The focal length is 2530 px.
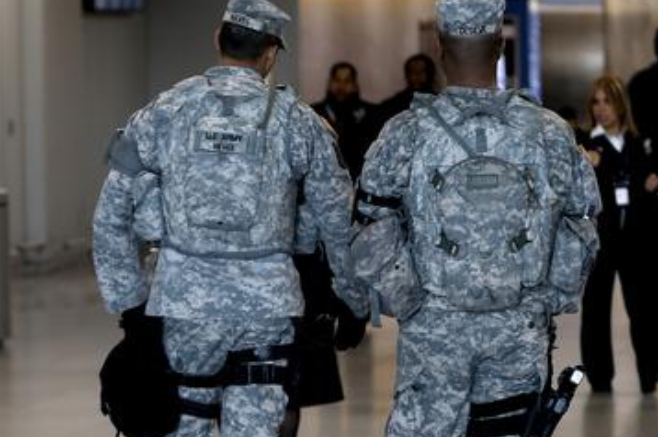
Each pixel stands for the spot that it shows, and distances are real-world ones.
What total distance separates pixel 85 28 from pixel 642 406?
38.3ft

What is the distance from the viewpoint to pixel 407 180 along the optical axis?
6.36 m

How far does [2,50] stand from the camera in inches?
831

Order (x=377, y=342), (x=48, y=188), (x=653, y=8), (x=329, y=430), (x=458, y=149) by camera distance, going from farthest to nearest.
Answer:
(x=653, y=8) → (x=48, y=188) → (x=377, y=342) → (x=329, y=430) → (x=458, y=149)

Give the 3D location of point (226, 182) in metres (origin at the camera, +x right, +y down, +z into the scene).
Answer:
(-0.27, -0.09, 6.63)

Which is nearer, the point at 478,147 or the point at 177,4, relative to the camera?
the point at 478,147

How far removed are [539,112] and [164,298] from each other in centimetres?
112

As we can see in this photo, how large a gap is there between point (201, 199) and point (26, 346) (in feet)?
28.1

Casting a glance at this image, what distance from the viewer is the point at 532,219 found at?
6254 millimetres

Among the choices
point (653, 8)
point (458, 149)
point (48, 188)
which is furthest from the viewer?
point (653, 8)

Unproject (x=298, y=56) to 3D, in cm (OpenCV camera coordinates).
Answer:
(-27, -146, 2281)

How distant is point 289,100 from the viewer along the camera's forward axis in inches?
269

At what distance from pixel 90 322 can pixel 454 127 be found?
10583 millimetres

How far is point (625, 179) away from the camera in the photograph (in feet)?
39.9

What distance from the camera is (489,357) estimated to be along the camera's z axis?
6.31 meters

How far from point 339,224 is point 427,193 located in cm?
57

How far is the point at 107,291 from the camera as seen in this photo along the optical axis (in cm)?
675

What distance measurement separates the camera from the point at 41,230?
21676 millimetres

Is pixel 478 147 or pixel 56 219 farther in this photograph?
pixel 56 219

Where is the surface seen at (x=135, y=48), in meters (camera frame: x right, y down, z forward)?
(-1.81, -1.59, 23.57)

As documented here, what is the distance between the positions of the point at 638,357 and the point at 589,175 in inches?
228

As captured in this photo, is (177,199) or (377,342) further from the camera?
(377,342)

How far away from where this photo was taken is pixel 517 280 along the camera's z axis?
6.24 m
